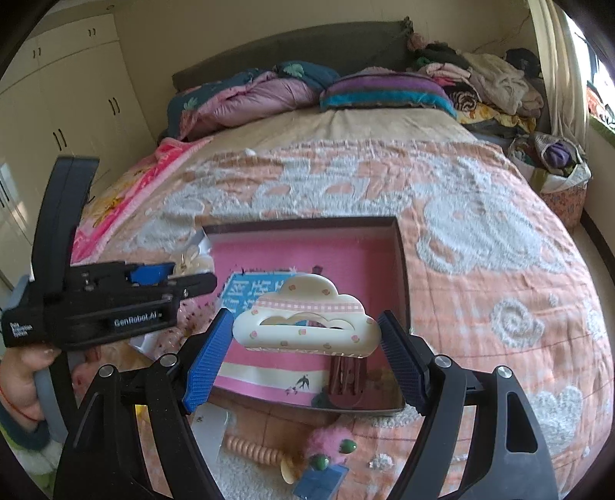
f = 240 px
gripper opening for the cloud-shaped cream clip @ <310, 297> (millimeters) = 38
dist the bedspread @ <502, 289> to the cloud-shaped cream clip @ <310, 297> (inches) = 9.8
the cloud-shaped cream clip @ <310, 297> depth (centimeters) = 11.7
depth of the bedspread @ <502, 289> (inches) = 8.1
